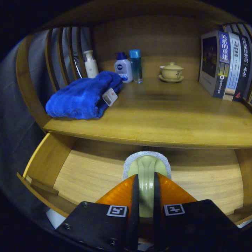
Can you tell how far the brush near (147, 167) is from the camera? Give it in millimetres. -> Its depth is about 134mm.
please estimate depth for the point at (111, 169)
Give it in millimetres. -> About 257mm from the camera.
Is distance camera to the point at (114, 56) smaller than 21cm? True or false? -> False.
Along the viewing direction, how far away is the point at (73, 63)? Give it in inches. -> The depth is 12.3in.
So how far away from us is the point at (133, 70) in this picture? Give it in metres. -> The point at (133, 70) sits about 0.355m away.
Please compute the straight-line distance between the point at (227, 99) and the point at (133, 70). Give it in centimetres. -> Around 32.2cm.
